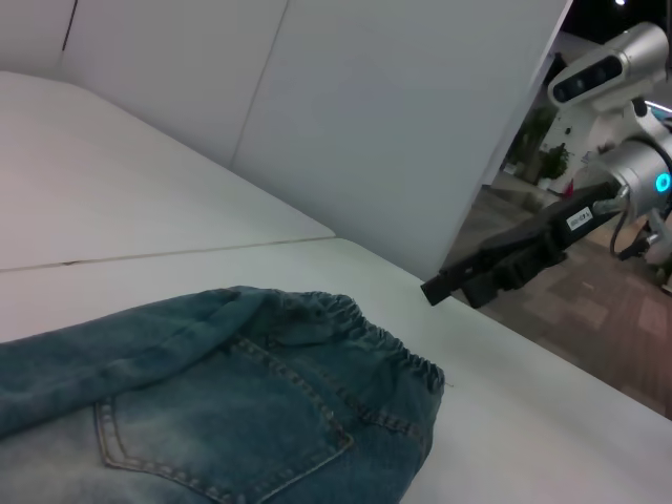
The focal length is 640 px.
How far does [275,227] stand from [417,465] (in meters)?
0.484

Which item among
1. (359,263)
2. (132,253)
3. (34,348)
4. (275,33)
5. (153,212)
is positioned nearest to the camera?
(34,348)

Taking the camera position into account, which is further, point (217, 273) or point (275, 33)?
point (275, 33)

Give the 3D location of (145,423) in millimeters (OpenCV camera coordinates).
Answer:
(-97, 89, 339)

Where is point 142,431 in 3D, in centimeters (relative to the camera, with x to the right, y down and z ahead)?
(-9.6, 9.1, 33.3)

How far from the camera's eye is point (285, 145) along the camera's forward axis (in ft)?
3.343

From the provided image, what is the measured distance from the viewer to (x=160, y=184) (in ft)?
2.634

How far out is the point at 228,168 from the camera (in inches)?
42.10

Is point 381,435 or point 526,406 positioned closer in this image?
point 381,435

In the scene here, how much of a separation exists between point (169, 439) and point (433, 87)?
2.313 feet

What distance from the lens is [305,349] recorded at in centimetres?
46.4

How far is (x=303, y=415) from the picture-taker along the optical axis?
15.68 inches

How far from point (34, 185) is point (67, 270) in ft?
0.596

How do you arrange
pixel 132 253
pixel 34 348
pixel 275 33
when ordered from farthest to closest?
pixel 275 33 → pixel 132 253 → pixel 34 348

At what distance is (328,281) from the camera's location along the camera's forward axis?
711 mm

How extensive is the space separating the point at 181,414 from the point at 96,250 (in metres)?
0.242

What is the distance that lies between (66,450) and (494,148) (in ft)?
2.355

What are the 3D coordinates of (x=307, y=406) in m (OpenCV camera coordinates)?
(-0.014, 0.096, 0.406)

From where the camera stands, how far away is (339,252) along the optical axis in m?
0.842

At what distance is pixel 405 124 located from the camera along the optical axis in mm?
932

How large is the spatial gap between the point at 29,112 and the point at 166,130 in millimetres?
272

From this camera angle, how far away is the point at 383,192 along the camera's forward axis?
952 millimetres

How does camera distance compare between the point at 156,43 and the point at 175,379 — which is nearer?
the point at 175,379
